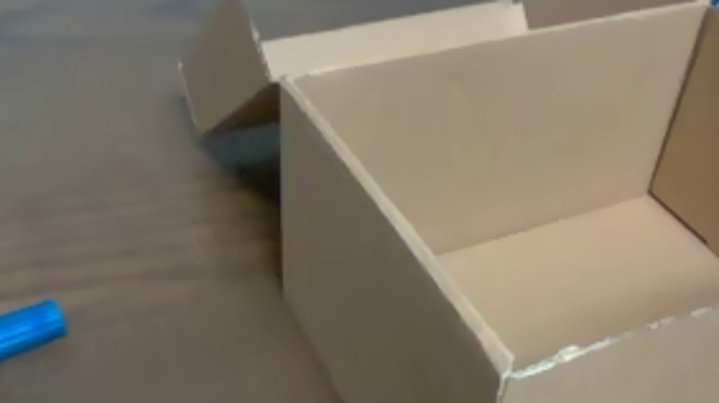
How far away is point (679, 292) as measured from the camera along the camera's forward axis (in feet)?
1.13

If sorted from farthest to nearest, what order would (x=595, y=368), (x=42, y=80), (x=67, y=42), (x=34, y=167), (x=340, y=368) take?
(x=67, y=42), (x=42, y=80), (x=34, y=167), (x=340, y=368), (x=595, y=368)

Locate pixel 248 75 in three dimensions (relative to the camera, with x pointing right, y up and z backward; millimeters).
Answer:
(-40, 45, -302)

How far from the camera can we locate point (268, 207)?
0.37 metres

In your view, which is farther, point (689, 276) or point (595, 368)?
point (689, 276)

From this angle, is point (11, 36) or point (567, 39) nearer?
point (567, 39)

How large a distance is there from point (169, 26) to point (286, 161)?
0.26 meters

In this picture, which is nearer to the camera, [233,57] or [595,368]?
[595,368]

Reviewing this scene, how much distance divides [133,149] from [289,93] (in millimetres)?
167

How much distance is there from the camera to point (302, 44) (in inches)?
15.25

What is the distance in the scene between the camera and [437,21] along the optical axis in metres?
0.41

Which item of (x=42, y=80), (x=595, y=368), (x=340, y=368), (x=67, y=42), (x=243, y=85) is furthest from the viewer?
(x=67, y=42)

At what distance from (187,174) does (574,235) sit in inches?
7.10

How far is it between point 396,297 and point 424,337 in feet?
0.05

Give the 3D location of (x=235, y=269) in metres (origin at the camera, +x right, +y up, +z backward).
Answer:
(-0.051, -0.028, -0.342)

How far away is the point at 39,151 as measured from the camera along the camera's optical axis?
0.40 m

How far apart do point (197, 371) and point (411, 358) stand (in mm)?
107

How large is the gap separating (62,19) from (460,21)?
24.7 cm

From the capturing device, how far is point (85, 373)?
294 millimetres

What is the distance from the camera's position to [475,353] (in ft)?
0.61

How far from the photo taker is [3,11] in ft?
1.66

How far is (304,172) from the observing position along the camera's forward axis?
0.27 metres

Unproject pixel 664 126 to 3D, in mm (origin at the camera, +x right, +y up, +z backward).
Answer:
(135, 33, -368)
